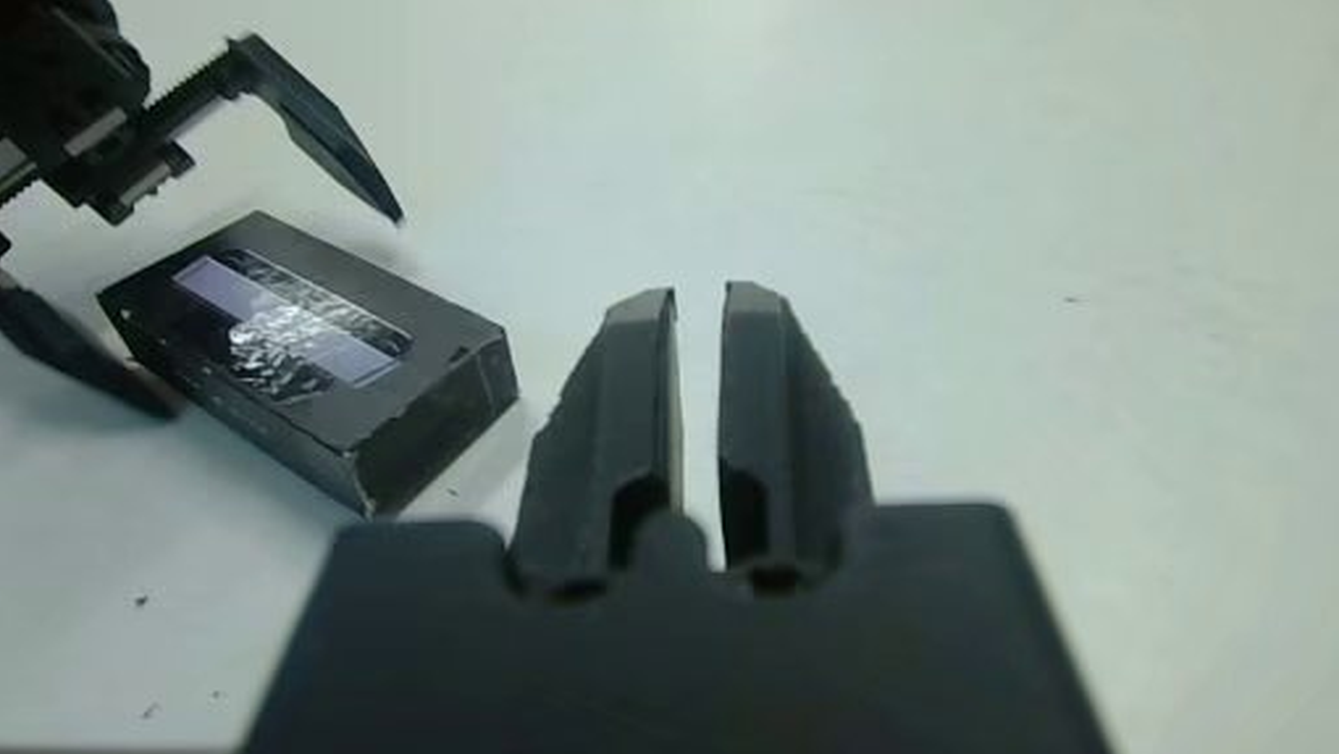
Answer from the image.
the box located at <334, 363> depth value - 0.205 m
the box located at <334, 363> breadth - 0.058 m
